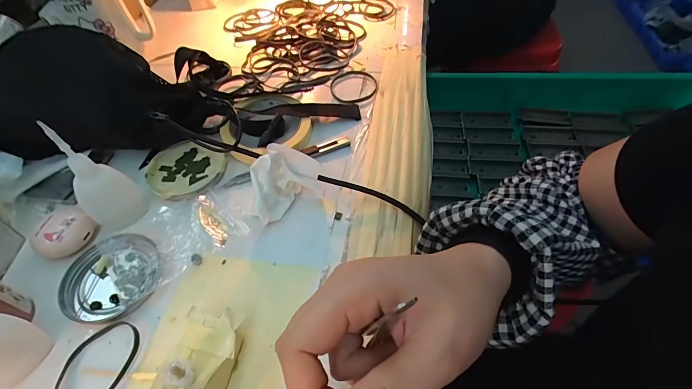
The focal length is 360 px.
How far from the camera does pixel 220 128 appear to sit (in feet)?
1.29

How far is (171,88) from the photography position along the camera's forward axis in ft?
1.28

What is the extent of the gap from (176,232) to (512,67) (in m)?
1.09

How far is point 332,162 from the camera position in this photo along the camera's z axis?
0.38 meters

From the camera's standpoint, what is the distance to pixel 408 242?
0.32 meters

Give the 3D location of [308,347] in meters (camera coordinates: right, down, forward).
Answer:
(-0.016, 0.066, 0.155)

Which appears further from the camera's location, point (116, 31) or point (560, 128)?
point (560, 128)

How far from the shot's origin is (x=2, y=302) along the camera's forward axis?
0.870 feet

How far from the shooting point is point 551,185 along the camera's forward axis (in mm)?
279

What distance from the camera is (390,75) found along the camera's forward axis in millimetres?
462

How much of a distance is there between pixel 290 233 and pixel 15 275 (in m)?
0.25

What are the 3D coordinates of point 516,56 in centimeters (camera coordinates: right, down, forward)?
(49.5, -40.2, 104.4)

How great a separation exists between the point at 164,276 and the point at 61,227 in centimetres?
11.2

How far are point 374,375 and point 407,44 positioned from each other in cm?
47.9

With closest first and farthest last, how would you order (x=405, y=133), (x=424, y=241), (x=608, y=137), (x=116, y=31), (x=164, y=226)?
(x=424, y=241), (x=164, y=226), (x=405, y=133), (x=116, y=31), (x=608, y=137)

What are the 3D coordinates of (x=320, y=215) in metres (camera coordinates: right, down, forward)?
(-0.024, 0.020, 0.340)

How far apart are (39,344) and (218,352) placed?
148 millimetres

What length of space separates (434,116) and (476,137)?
97mm

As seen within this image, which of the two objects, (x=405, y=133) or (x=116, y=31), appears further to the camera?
(x=116, y=31)

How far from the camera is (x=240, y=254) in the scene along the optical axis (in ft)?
1.03

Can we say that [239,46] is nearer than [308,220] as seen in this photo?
No

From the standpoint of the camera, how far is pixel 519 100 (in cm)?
72.8

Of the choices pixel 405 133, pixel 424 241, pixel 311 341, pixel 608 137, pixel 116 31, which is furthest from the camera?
pixel 608 137
